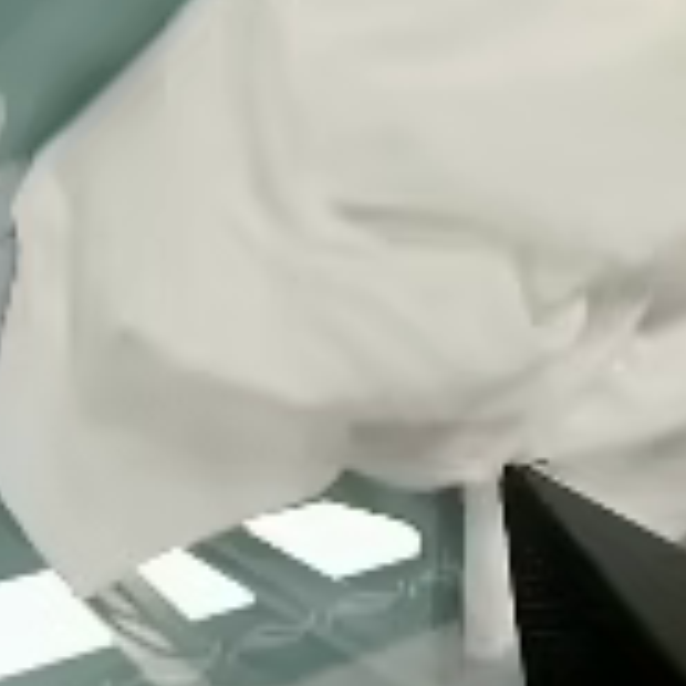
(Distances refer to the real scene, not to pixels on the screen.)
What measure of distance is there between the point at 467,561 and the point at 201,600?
0.099m

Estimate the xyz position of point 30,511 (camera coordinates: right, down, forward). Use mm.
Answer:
(-73, 39, 306)

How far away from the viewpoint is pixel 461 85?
367 mm

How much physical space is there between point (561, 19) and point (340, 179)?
3.74 inches

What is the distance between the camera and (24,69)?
0.941 ft

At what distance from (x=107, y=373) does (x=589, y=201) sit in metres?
0.168

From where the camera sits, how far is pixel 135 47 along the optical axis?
1.002 feet

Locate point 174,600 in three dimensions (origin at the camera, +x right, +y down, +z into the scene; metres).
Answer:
(-0.043, 0.066, 0.343)

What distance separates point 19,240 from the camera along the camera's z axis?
29.3cm

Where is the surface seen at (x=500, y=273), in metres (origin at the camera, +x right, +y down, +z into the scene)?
(0.046, -0.020, 0.389)

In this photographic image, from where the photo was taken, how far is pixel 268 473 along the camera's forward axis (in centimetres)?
35.3

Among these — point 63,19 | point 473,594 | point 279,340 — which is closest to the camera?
point 63,19

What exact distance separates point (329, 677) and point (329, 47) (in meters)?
0.182

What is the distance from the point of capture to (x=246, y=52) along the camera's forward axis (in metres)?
0.325

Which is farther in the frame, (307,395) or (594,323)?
(594,323)

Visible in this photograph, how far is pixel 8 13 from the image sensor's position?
0.282m

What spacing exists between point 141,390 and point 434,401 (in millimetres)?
97

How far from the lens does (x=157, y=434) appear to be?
32.7cm

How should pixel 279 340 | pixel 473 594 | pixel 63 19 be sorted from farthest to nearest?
1. pixel 473 594
2. pixel 279 340
3. pixel 63 19

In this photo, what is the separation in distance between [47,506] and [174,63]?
10.9cm

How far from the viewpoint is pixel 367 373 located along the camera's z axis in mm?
363

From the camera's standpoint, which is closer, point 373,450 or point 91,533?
point 91,533

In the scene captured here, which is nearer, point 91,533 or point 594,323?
point 91,533
